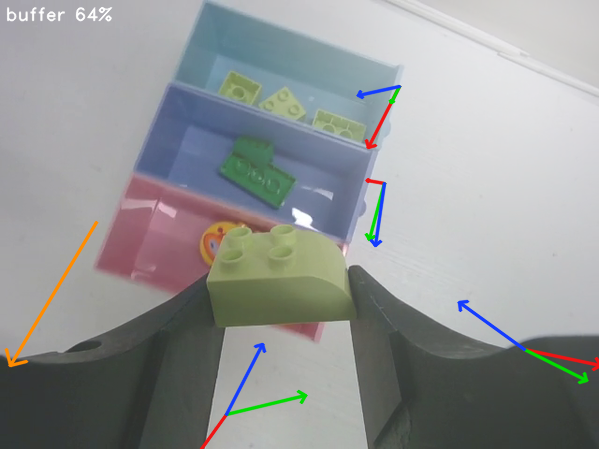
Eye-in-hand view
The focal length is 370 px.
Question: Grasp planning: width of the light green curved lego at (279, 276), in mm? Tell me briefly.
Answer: I'd put it at 48mm.

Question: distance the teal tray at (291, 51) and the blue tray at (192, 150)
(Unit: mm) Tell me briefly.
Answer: That's roughly 124mm.

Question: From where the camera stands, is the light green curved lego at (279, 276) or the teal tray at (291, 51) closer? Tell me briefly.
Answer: The light green curved lego is closer.

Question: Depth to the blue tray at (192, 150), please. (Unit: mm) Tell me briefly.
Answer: About 340mm.

